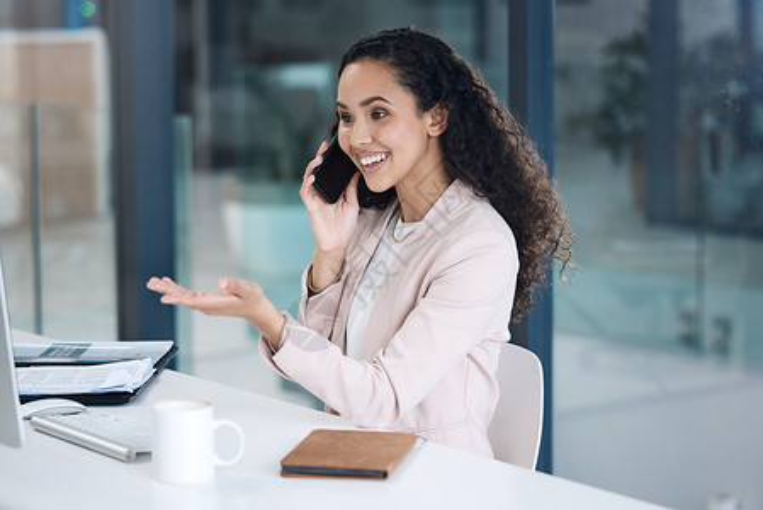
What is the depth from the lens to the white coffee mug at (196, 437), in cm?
228.1
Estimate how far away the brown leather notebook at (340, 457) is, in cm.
234.6
